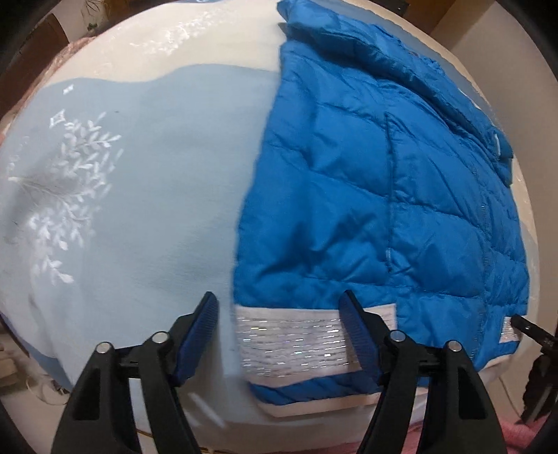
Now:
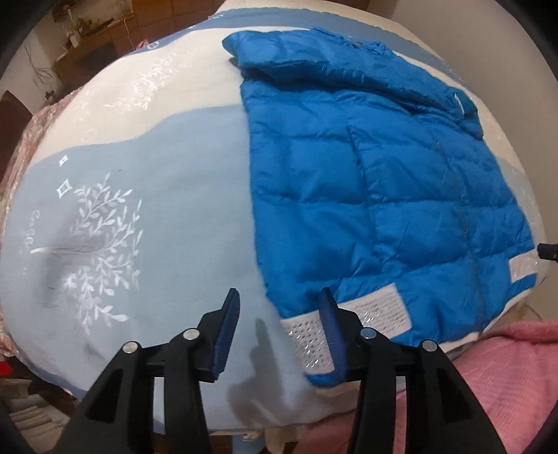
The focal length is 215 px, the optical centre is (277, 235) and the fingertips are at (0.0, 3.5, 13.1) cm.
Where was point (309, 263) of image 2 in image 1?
[299, 246]
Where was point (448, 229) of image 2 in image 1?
[472, 258]
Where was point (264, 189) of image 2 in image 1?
[281, 140]
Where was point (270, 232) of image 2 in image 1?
[269, 191]
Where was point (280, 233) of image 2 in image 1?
[277, 196]
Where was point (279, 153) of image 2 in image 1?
[307, 111]
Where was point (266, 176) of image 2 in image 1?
[289, 126]
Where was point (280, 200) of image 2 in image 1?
[294, 159]
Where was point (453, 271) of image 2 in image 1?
[463, 309]
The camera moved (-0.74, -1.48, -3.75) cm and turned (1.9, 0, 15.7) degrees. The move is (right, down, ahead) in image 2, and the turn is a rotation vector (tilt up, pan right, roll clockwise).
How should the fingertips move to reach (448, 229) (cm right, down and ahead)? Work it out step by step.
Match in image 1: (472, 258)
Lens distortion: too large to triangulate
Estimated depth ≈ 15.9 cm
Right of the camera ≈ 16.5 cm
Down from the camera ≈ -0.6 cm
From the fingertips = (right, down, depth) − fingertips = (16.5, -0.6, 15.9) − (0.0, 3.5, 13.1) = (16.5, -4.1, 2.8) cm
Between the fingers? no
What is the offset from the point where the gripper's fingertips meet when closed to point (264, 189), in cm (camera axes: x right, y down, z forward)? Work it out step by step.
Match in image 1: (281, 140)
Lens distortion: too large to triangulate
Estimated depth ≈ 16.1 cm
Right of the camera = (x − centre x) × depth / focal length = (264 − 277) × 16.1 / 215 = -1.0 cm
Down from the camera = (y − centre y) × depth / focal length = (189 − 235) × 16.1 / 215 = -3.4 cm
From the fingertips = (right, down, depth) − fingertips = (-1.0, -3.4, 16.1) − (0.0, 3.5, 13.1) = (-1.0, -6.9, 3.0) cm
Between the fingers? no
